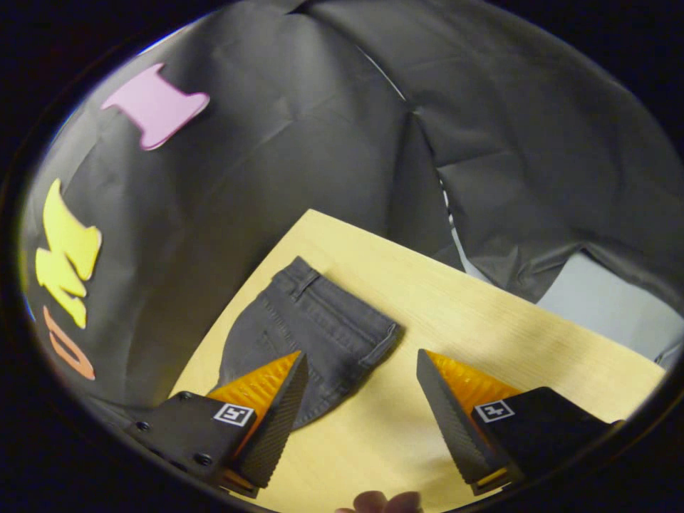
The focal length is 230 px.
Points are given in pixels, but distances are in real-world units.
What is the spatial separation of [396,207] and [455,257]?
0.433m

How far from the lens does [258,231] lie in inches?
15.20

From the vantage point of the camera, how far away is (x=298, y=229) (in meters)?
0.400

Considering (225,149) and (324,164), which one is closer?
(225,149)

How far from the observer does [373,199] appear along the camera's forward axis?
469 millimetres

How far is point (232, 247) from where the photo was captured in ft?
1.212

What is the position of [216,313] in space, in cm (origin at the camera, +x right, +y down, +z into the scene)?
(-25.0, 12.4, 39.2)

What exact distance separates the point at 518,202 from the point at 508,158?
0.564 feet

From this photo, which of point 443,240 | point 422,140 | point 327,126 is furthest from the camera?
point 443,240

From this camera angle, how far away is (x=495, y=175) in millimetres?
499

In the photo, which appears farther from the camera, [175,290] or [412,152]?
[412,152]

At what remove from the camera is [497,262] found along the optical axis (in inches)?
29.22

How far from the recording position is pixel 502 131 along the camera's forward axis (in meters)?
0.383

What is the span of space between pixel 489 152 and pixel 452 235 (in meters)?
0.346

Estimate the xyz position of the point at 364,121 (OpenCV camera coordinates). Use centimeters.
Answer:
(3.9, -31.1, 38.7)

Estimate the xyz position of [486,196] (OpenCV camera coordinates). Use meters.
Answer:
(0.430, -0.210, 0.564)

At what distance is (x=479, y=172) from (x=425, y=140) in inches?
7.77

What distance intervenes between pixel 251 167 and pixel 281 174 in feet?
0.186

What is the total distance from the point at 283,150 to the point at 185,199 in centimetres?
19.0

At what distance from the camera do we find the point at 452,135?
466 mm

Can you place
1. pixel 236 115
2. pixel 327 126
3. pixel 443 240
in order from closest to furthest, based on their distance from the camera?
1. pixel 236 115
2. pixel 327 126
3. pixel 443 240

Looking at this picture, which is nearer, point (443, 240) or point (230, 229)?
point (230, 229)

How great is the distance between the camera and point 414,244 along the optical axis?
60.5 cm
